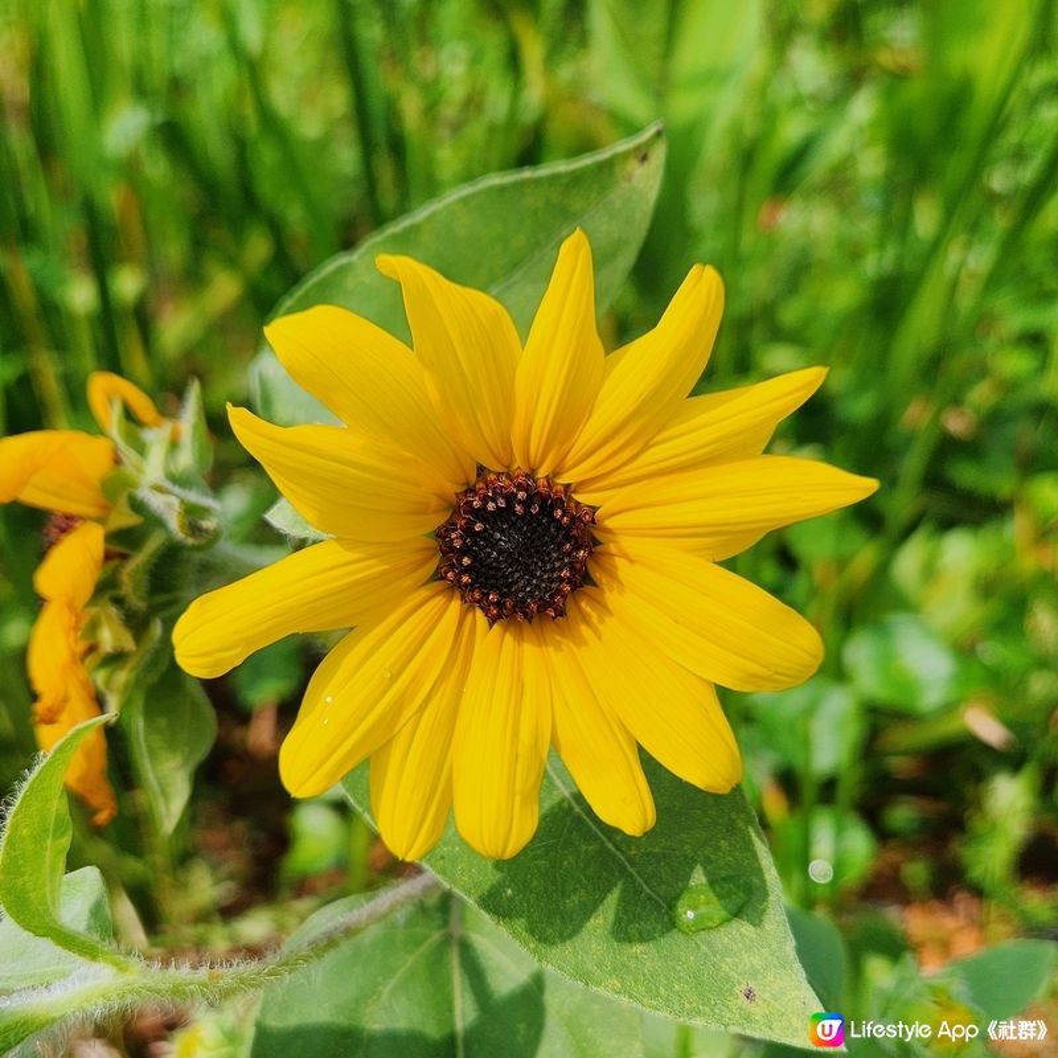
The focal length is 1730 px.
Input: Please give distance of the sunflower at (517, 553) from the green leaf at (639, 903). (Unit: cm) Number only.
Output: 4.6
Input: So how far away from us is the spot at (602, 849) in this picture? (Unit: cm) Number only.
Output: 22.0
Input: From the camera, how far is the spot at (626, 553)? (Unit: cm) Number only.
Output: 21.7
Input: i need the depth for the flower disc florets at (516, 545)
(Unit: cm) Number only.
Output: 21.6
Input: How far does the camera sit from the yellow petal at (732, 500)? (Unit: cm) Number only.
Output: 20.3
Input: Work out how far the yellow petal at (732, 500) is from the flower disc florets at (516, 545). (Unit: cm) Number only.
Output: 2.9
